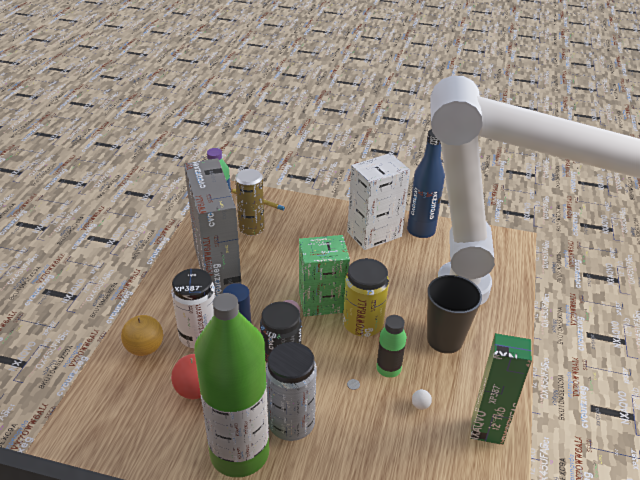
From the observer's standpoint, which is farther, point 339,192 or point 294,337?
point 339,192

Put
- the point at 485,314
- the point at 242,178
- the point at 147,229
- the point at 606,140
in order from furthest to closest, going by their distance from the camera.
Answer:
the point at 147,229, the point at 242,178, the point at 485,314, the point at 606,140

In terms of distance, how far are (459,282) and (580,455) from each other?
972 mm

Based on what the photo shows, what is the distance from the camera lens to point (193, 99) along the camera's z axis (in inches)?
129.60

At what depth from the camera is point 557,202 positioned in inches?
106.67

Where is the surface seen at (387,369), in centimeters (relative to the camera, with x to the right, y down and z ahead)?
(11.0, 21.0, 110.4)

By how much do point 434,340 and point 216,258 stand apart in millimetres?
401

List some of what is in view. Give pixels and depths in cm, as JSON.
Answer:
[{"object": "bottle", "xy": [427, 191], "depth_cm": 131.8}]

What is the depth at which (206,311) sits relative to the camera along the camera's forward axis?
3.618 ft

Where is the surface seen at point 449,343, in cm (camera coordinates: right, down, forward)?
(21.7, 17.3, 113.7)

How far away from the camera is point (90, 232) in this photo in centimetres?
250.4

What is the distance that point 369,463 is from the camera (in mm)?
994

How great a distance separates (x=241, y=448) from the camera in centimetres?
92.7

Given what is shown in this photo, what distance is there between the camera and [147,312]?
1217 millimetres

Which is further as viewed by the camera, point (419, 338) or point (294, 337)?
point (419, 338)

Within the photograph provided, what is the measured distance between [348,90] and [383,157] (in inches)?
85.01

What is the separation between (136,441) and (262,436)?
0.208m

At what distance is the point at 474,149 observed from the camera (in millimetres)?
1062
